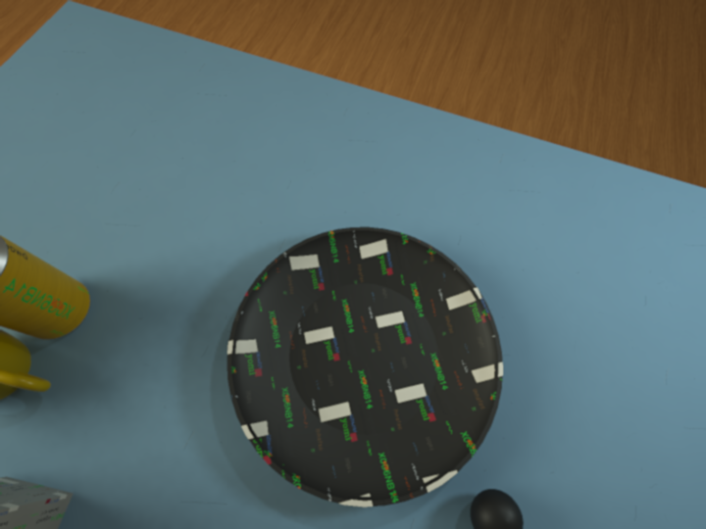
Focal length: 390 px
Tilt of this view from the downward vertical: 23°
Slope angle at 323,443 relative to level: 24°
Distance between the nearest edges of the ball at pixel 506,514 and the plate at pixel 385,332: 2.8 cm
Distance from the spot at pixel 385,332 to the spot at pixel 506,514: 18.6 cm
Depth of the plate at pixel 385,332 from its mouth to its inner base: 3.0 cm
